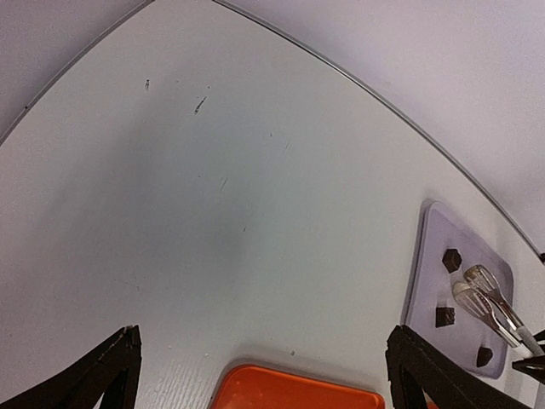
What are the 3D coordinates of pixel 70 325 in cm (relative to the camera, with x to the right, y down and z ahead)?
(-15.3, 9.9, 17.9)

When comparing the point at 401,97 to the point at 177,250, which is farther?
the point at 401,97

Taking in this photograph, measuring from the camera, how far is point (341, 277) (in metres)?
0.281

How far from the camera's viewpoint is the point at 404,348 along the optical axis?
0.081 metres

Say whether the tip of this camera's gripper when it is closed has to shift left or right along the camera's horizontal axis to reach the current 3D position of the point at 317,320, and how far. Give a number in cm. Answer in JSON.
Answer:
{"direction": "right", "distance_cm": 5.1}

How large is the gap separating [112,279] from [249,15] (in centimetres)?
40.6

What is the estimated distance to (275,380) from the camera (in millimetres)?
221

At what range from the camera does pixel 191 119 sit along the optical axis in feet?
0.915

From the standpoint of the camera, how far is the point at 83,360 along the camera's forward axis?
0.213 feet

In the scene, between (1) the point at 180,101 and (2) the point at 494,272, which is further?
(2) the point at 494,272

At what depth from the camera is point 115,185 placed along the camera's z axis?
23.0cm

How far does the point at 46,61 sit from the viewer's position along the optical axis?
225mm

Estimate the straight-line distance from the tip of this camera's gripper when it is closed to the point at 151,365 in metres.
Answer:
0.155

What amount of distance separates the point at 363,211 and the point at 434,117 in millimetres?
263

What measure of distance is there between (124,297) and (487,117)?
22.11 inches

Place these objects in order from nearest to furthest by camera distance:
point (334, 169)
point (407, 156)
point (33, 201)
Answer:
point (33, 201) → point (334, 169) → point (407, 156)

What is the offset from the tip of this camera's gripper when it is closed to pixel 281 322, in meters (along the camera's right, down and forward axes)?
(0.016, 0.057, 0.150)

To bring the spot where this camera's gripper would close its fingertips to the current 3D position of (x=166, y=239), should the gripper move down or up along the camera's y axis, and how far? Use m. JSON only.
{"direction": "up", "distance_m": 0.020}

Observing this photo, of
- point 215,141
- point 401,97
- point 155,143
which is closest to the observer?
point 155,143

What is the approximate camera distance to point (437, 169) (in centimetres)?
40.8

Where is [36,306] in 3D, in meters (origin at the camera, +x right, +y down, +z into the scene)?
(-0.183, 0.086, 0.172)

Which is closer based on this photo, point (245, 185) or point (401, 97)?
point (245, 185)

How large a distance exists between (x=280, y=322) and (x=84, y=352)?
0.170 m

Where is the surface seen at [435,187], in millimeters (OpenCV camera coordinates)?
(262, -18, 390)

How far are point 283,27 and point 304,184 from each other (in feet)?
0.885

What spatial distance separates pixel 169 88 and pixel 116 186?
122mm

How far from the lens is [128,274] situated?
0.211 meters
